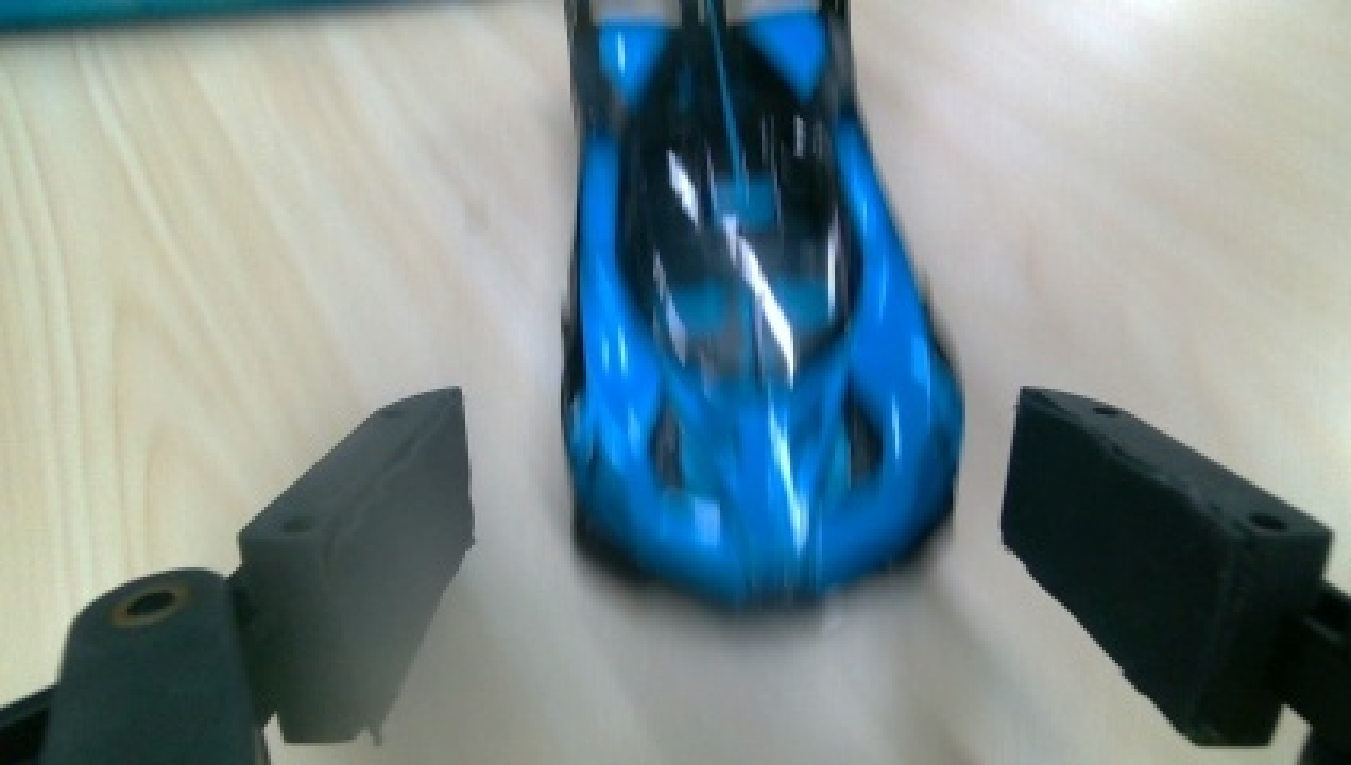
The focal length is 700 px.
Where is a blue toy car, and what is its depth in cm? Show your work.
Position in the image: (763, 396)
Edges: (571, 302), (919, 302)
Span in pixels = 919 - 571 = 348 px
Physical span ≈ 6.2 cm
Depth = focal length · physical span / span in pixels = 700 · 6.2 / 348 = 12.5 cm
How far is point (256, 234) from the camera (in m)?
0.17
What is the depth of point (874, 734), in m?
0.11
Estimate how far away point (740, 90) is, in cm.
14.6
